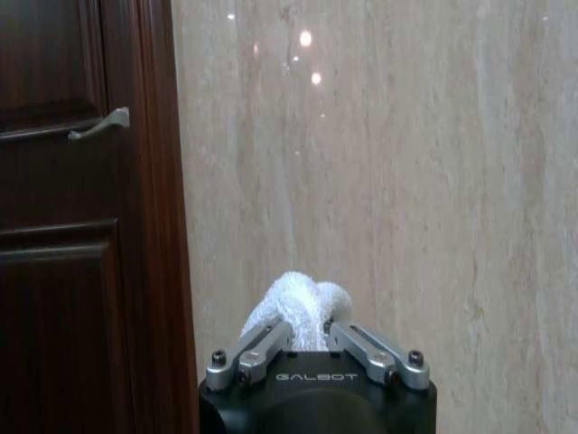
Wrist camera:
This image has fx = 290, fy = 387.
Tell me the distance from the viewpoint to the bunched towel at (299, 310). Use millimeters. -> 179
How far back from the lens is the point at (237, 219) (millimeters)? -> 385
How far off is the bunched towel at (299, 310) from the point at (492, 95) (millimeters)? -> 307
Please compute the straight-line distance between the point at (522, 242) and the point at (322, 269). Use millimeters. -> 229
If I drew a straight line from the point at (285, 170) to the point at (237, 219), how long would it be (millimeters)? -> 79
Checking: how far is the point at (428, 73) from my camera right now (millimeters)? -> 340
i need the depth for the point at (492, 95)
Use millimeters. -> 330
